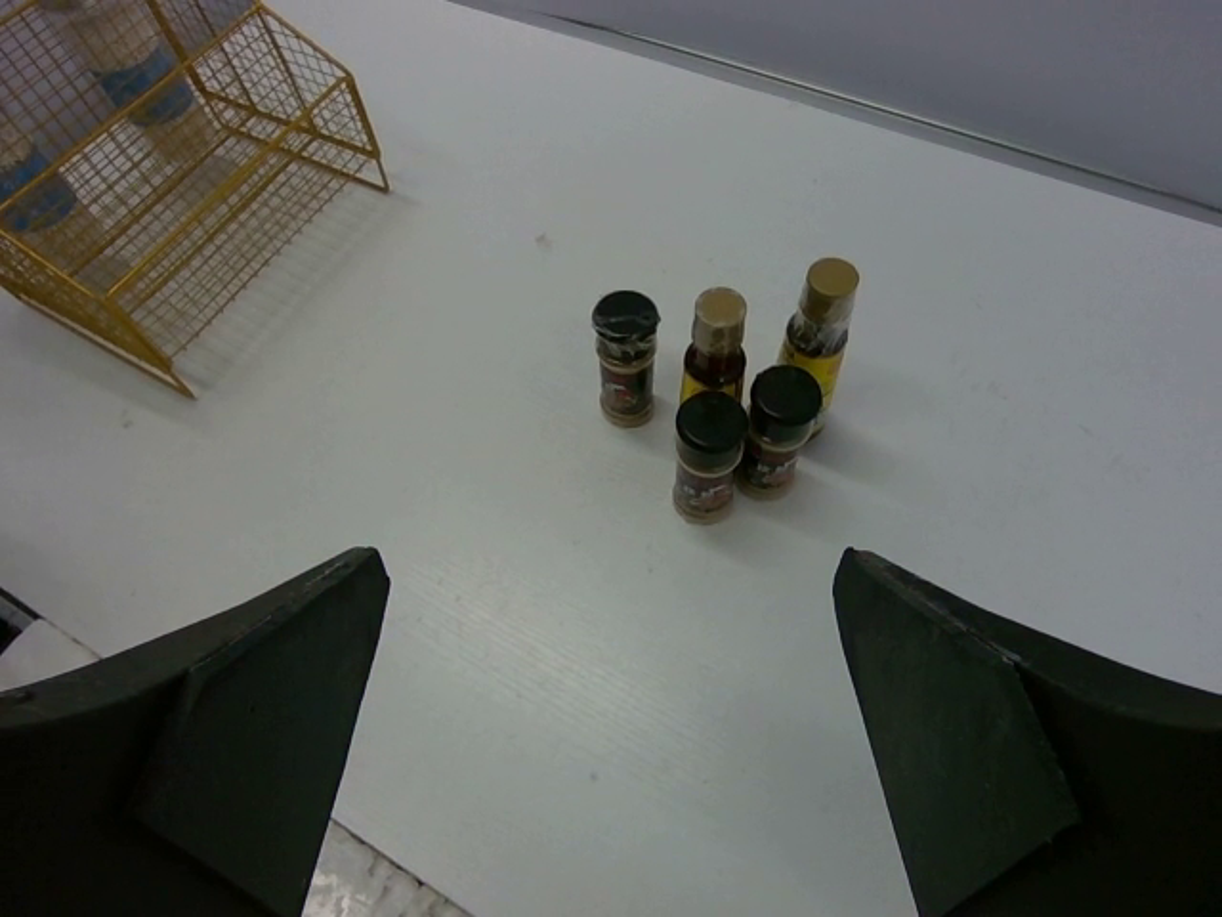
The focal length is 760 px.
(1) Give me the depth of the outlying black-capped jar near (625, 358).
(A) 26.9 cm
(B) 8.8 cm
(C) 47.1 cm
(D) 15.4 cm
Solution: C
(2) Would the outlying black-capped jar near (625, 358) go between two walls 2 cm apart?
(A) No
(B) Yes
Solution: A
